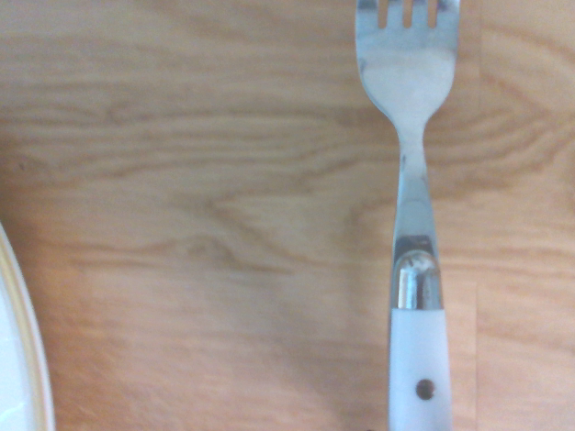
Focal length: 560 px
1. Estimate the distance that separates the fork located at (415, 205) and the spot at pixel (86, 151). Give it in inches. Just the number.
4.2
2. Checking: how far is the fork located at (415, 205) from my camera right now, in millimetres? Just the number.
157
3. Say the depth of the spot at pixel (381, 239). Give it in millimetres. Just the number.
177
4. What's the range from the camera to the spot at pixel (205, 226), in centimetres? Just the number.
18.1
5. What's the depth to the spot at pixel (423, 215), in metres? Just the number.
0.156
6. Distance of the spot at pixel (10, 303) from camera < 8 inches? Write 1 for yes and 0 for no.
1
